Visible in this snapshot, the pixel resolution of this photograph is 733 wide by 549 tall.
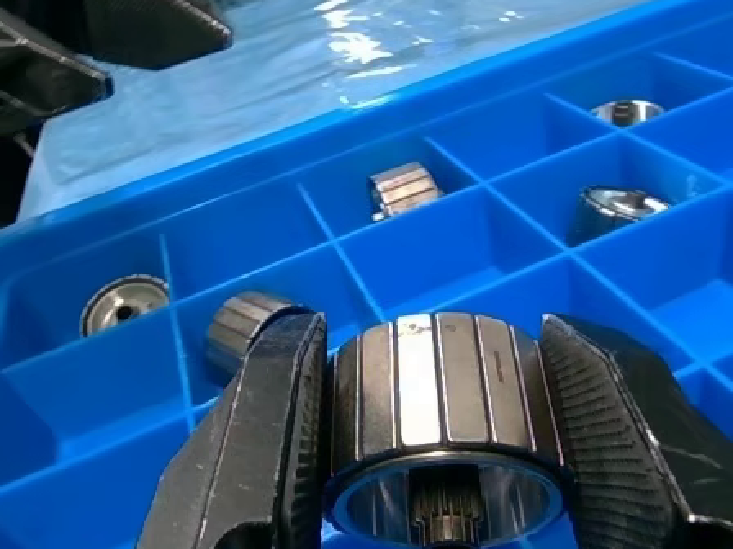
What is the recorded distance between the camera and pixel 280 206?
23.7cm

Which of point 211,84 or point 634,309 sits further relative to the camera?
point 211,84

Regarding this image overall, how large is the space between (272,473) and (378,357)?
0.092 ft

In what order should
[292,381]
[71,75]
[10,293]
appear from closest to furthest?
[292,381] < [71,75] < [10,293]

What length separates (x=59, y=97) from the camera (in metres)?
0.14

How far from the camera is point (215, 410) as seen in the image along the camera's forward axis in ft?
0.23

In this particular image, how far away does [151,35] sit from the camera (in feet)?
0.66

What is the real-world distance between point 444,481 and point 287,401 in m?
0.02

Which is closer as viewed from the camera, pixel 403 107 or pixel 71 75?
pixel 71 75

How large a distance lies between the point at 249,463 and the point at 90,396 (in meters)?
0.15

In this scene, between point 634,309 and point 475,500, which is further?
point 634,309

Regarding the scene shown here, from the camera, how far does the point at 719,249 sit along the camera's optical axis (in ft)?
0.65

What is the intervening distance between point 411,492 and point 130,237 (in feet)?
0.57

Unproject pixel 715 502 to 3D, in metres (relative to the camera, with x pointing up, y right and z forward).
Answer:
(-0.021, 0.031, 0.058)

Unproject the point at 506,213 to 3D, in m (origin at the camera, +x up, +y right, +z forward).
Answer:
(0.019, 0.044, 0.204)

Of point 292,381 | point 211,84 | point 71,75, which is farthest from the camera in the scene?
point 211,84

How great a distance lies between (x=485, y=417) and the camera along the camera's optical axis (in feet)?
0.25

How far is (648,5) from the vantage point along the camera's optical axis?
0.26 meters

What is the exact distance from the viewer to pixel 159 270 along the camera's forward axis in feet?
0.76

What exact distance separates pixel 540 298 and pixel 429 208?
49 millimetres

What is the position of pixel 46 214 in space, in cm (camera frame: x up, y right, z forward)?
(2.1, -11.2, 22.3)

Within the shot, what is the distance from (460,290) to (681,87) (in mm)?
134

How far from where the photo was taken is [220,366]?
188 millimetres
